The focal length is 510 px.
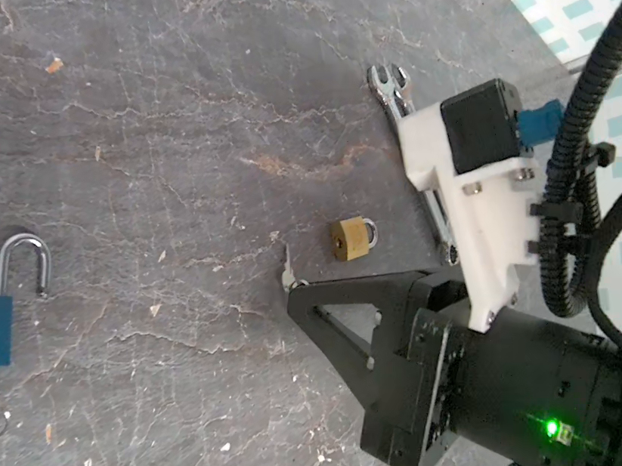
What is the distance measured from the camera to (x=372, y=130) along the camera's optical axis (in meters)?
0.391

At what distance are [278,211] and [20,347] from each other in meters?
0.159

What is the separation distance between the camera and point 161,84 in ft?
0.845

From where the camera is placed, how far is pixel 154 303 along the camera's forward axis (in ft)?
0.773

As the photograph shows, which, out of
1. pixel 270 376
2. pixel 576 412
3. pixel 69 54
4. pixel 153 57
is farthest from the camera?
pixel 270 376

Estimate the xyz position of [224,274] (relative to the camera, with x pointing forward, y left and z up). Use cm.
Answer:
(26.8, 4.7, -2.1)

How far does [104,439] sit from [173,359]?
0.045 m

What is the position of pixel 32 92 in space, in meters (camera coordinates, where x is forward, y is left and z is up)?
(0.208, 0.120, 0.056)

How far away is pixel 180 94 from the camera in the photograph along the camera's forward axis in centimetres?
26.5

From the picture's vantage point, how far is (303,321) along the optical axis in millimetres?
275

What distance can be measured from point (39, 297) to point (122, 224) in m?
0.048

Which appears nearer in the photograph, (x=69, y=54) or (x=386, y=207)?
(x=69, y=54)

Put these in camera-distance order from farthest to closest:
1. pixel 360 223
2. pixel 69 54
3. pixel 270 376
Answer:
pixel 360 223
pixel 270 376
pixel 69 54

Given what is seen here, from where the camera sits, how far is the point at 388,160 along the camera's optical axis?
0.400 m

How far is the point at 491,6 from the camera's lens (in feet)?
1.975

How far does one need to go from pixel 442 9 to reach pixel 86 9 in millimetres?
375

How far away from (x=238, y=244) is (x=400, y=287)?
0.312 feet

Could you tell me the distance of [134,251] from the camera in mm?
232

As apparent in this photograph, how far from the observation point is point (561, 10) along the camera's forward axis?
2.415ft

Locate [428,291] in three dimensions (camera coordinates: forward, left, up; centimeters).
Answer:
(22.4, -5.0, -2.4)

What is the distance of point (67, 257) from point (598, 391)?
0.694 feet

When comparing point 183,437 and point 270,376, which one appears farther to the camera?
point 270,376

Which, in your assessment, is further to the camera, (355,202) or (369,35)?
(369,35)
